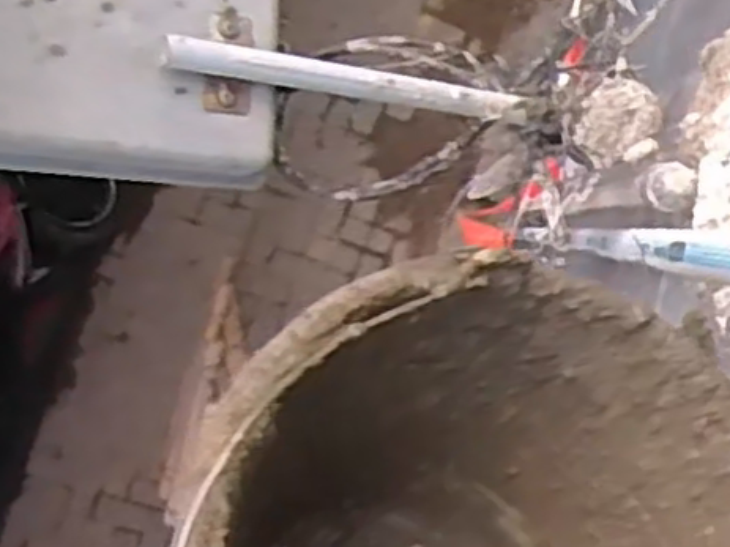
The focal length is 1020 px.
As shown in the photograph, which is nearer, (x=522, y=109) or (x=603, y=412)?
(x=603, y=412)

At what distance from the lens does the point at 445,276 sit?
0.362 meters

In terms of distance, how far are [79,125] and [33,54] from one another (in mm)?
44

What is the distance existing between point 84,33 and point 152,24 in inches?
1.50

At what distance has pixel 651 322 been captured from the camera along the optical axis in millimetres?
403

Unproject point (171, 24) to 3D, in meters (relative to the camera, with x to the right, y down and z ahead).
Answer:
(-0.111, -0.147, 0.640)

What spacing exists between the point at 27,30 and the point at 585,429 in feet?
1.265

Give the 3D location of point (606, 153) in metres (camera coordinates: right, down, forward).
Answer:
(0.172, -0.085, 0.708)

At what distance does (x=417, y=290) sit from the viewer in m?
0.355

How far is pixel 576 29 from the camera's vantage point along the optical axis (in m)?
0.742

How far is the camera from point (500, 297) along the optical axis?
382 mm

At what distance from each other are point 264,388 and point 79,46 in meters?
0.373

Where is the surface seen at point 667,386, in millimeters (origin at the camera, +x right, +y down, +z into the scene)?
(128, 48, 412)

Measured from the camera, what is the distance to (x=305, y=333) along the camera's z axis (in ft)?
1.092

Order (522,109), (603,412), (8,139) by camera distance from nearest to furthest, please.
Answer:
(603,412) < (8,139) < (522,109)

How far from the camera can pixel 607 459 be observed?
440 mm

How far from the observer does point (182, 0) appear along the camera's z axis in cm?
64.1

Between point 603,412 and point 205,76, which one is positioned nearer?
point 603,412

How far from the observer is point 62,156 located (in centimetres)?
63.7

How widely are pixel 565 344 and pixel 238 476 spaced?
0.165 metres

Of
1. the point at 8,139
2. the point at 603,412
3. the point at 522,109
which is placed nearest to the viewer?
the point at 603,412

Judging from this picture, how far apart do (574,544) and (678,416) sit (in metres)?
0.086
